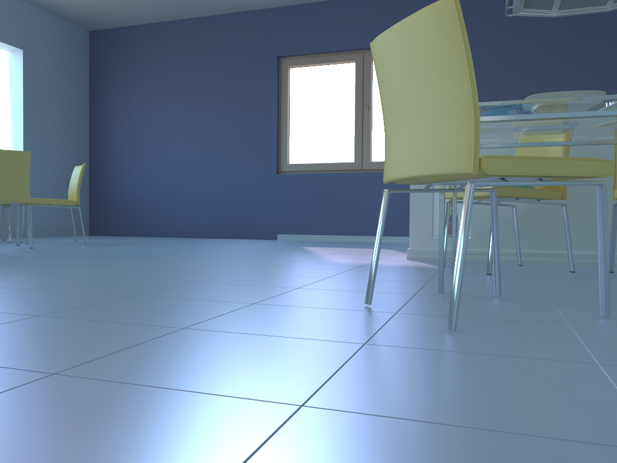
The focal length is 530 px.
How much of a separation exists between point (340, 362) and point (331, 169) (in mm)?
4824

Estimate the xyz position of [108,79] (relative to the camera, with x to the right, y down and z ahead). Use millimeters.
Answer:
(-2410, -1828, 6447)

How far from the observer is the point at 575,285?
1945 millimetres

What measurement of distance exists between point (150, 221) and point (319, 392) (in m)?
5.89

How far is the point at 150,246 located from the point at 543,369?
3844mm

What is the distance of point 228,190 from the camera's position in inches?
235

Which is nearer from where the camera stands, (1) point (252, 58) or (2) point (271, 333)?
(2) point (271, 333)

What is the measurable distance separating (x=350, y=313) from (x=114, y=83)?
5981 mm

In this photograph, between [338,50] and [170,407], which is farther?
[338,50]

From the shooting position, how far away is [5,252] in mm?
3432

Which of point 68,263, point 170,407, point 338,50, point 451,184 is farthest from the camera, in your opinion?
point 338,50

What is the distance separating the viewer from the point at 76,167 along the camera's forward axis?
4.86 metres

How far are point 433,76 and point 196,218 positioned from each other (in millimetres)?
5146

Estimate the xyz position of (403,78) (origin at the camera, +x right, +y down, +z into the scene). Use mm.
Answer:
(229, -369, 1287)

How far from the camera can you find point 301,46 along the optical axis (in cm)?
565

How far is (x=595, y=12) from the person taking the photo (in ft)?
11.0

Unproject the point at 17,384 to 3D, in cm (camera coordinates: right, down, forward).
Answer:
(-40, 21, 74)

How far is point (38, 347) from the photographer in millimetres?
948

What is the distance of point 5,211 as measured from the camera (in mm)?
5035

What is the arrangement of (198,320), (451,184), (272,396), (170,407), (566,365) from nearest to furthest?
(170,407) < (272,396) < (566,365) < (198,320) < (451,184)

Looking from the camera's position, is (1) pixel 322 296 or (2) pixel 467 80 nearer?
(2) pixel 467 80

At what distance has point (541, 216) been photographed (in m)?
2.91

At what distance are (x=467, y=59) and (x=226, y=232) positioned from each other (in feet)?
16.5
